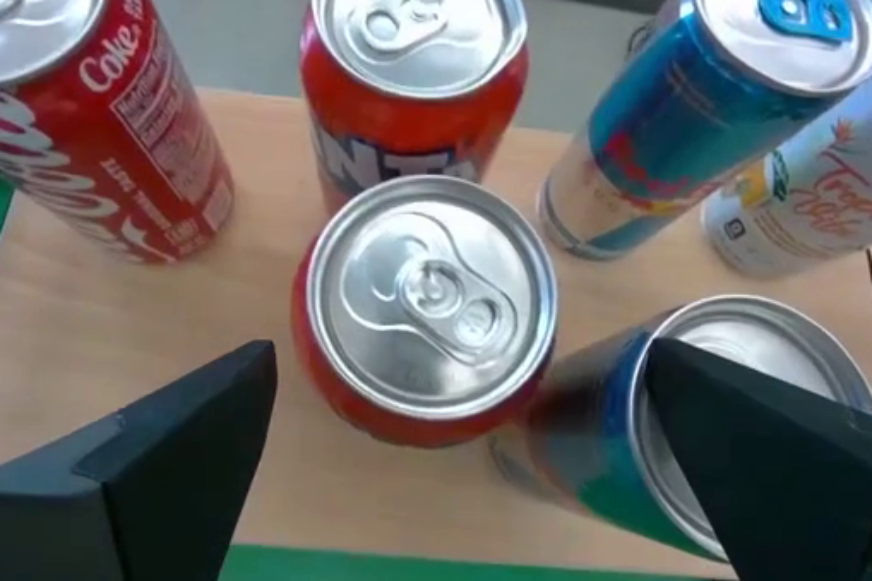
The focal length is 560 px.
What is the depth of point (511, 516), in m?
0.224
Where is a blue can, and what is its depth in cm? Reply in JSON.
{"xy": [619, 419], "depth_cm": 10.8}
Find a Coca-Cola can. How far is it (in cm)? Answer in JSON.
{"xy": [69, 107], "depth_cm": 13.3}
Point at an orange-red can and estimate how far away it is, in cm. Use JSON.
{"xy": [413, 55], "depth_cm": 13.7}
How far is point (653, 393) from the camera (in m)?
0.108
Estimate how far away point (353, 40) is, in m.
0.137
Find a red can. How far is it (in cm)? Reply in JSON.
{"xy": [427, 304], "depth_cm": 11.9}
